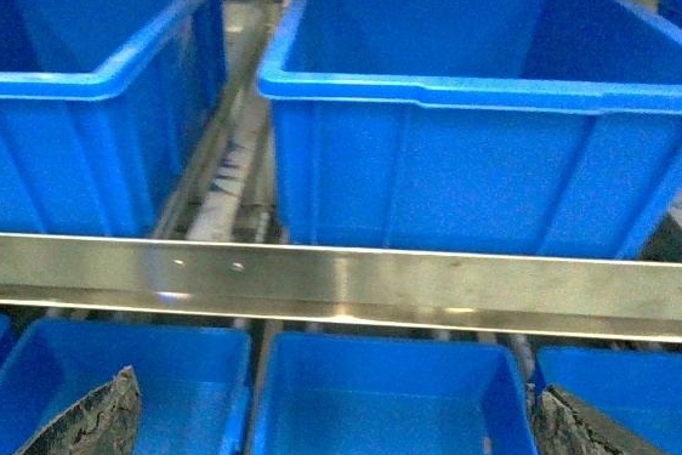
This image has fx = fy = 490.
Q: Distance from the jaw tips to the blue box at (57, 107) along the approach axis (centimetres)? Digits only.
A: 31.8
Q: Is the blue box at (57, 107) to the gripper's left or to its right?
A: left
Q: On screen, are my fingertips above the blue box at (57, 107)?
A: no
